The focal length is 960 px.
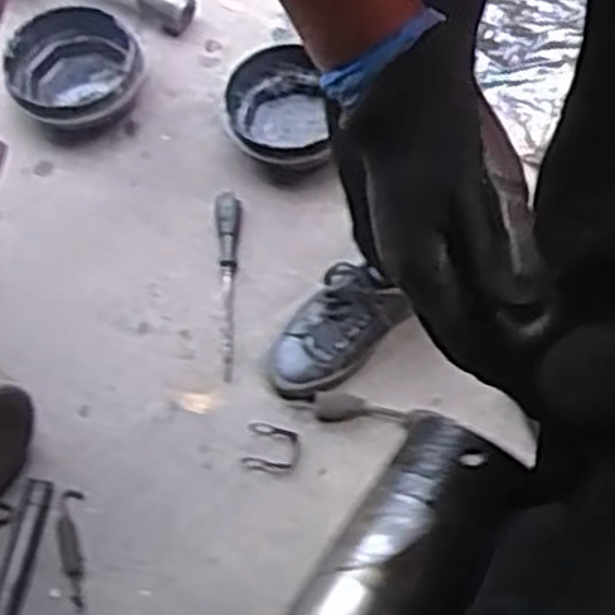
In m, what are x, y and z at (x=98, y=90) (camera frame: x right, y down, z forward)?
(-0.261, -0.275, 1.302)

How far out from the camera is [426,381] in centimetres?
106.0

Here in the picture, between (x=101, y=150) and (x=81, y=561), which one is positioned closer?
(x=81, y=561)

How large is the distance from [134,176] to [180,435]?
0.346 meters

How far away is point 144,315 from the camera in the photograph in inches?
45.23

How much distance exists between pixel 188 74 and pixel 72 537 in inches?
23.50

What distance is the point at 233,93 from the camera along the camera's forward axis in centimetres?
120.5

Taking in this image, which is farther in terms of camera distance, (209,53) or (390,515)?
(209,53)

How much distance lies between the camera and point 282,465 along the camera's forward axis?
104.5 cm

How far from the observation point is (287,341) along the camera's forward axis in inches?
42.43

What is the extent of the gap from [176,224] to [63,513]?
1.196 ft

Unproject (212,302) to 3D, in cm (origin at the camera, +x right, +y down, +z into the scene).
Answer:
(-10.7, -0.5, 114.4)

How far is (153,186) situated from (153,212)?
0.116ft

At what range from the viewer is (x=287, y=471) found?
3.417 ft

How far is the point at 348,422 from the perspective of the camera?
1055mm

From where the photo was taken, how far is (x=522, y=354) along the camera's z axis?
0.375m

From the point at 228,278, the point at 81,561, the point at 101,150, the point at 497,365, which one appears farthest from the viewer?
the point at 101,150

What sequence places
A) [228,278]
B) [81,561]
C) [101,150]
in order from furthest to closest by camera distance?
[101,150] > [228,278] > [81,561]

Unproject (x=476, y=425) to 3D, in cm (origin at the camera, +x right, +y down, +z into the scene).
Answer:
(18.5, 13.0, 103.4)

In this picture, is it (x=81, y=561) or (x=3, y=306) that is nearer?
(x=81, y=561)

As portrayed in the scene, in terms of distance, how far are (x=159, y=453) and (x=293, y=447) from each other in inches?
5.66

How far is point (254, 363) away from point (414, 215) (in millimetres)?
731

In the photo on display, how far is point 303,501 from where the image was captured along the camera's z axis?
1022 millimetres
